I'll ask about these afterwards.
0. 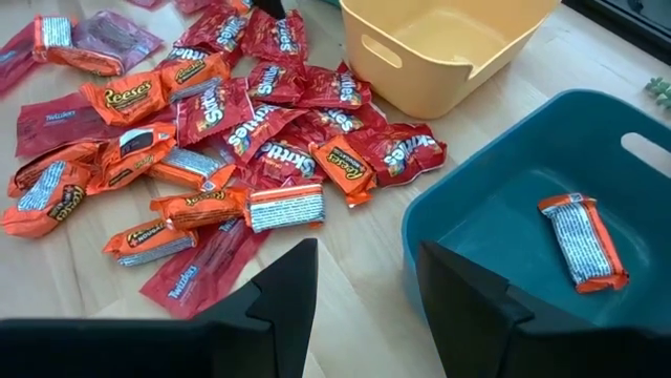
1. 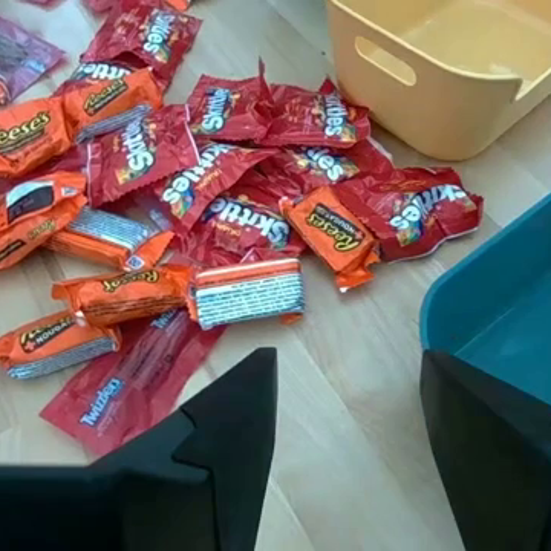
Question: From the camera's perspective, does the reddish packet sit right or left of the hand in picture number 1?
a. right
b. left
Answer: b

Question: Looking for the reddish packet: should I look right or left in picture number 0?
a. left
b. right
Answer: a

